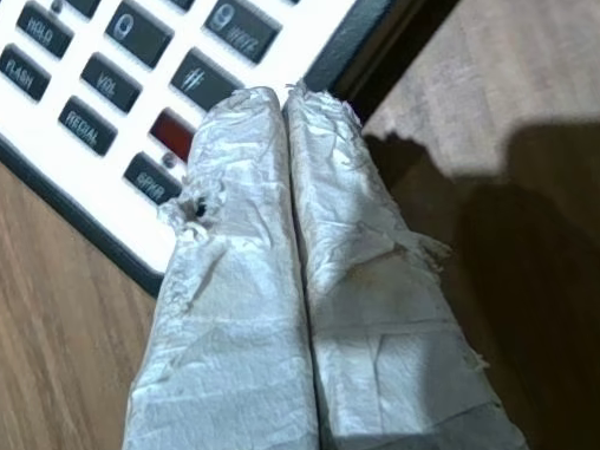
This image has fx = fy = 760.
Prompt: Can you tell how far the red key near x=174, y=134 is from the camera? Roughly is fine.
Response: 0.17 meters.

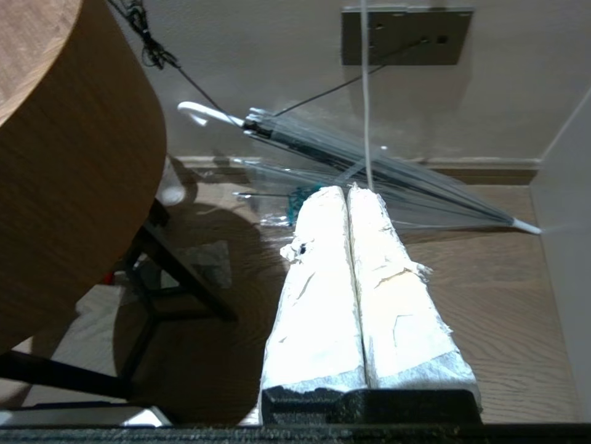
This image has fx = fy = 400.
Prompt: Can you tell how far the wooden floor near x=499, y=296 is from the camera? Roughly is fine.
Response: 0.72 meters.

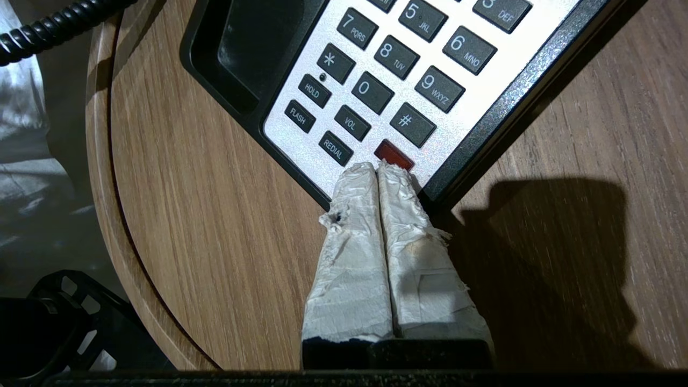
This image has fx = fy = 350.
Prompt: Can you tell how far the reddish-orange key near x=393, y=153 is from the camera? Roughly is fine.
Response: 0.14 meters.

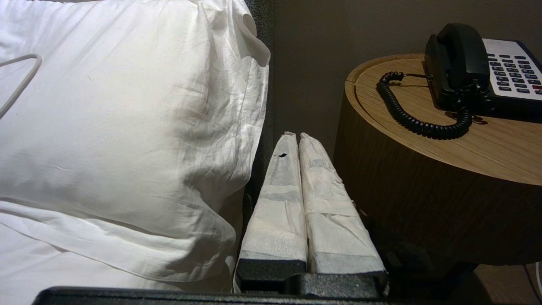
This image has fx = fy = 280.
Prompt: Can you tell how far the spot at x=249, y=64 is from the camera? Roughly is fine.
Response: 0.41 meters.

